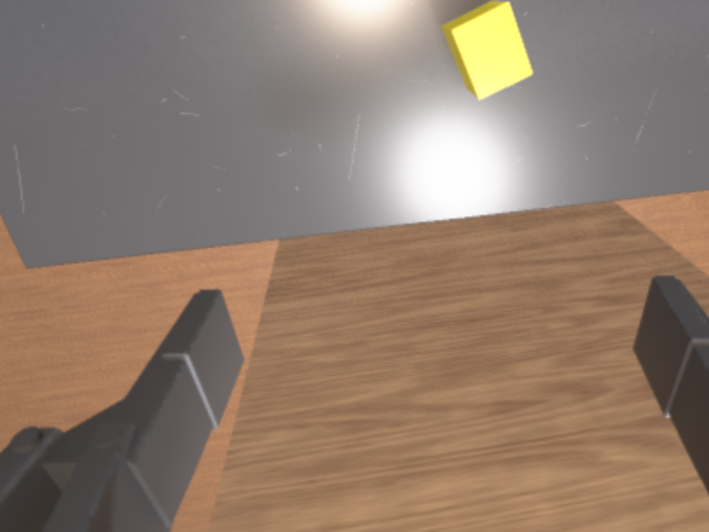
Input: Give me the range from the camera to the block @ (487, 49).
Output: ~21.4cm
Input: Pixel (259, 408) is how far from the block @ (487, 49)?
Output: ~57.5cm
Input: How far does the camera sit from pixel (118, 331)?
Output: ~125.7cm
Input: Of the two, pixel (259, 408) and pixel (390, 324), which one is farther back?
Output: Pixel (390, 324)
Input: how far pixel (352, 0) from pixel (134, 234)
Output: ~16.7cm
Input: Could you work out the distance between pixel (118, 331) and pixel (390, 324)?
Output: ~74.9cm
Input: If I'm looking through this camera, how far away is pixel (271, 378)?
Output: ~73.0cm
Input: What's the depth of pixel (134, 234) in this frame?
Output: ~28.7cm
